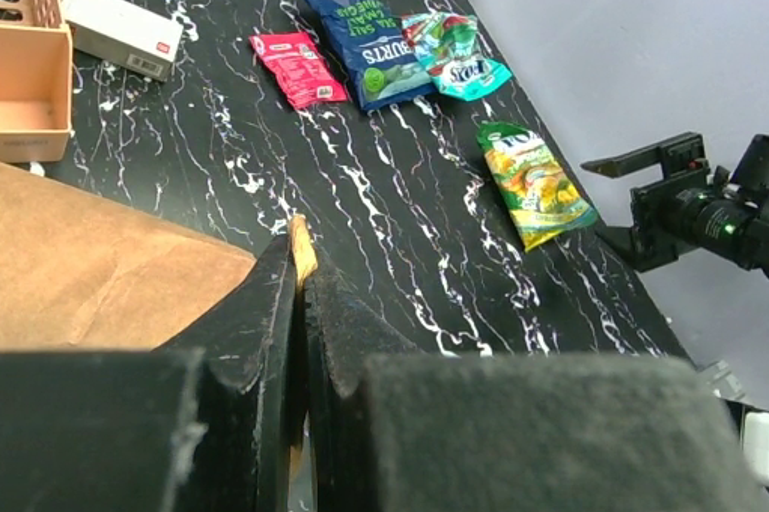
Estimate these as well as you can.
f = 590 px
[request] The teal snack packet at <443, 38> is how far from the camera in cm? Tell me briefly.
[reply] Close to 79.9 cm.
[request] Next: overall length of the teal snack packet at <443, 38>. Measure in cm. Tell me briefly.
[reply] 13.4 cm.
[request] How long do you think the bag at <547, 207> is in cm? Answer in a sentence.
[reply] I make the bag at <547, 207> about 14.7 cm.
[request] the teal snack packet at <443, 38> how wide
Measure in cm. Answer in a sentence.
[reply] That'd be about 8.3 cm.
[request] Depth estimate for the bag at <547, 207>, please. Measure in cm. Tell me briefly.
[reply] Roughly 72.6 cm.
[request] From where this photo was taken, how far away is the small red packet at <289, 53> in cm? Answer in a sentence.
[reply] It's 68.6 cm away.
[request] Estimate, in the real 3D scene, the distance from the teal snack packet at <443, 38> to the small blue packet at <386, 71>. Measure in cm. Answer in a sentence.
[reply] The distance is about 13.2 cm.
